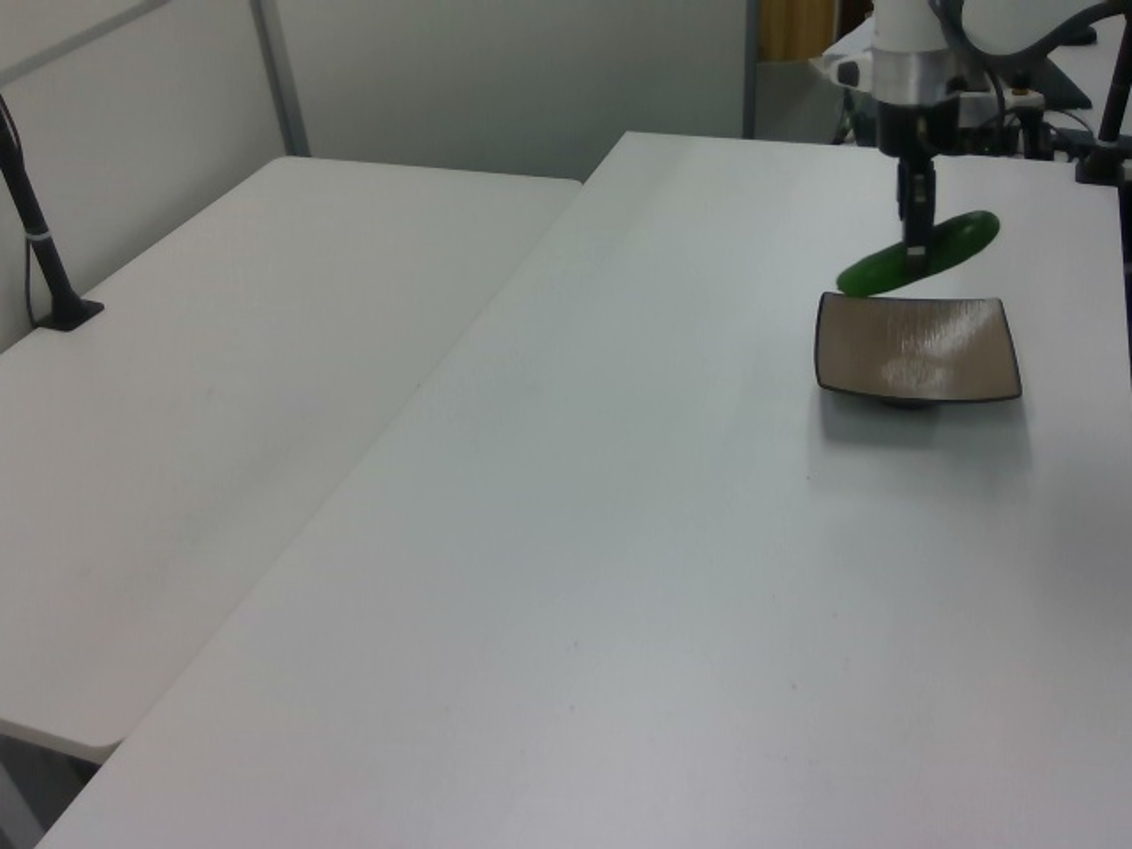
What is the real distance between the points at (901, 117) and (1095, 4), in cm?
21.4
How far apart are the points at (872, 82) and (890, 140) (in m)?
0.057
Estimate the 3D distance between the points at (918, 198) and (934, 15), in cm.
16.5
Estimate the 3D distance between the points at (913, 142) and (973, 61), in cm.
14.3
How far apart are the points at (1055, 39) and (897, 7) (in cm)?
15.7
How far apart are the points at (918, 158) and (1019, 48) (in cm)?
18.2
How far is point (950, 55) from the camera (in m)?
0.972
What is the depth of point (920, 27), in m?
0.960
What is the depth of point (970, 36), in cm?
86.3
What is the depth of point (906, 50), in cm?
97.3
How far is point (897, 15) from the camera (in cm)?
96.2
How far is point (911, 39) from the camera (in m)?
0.968
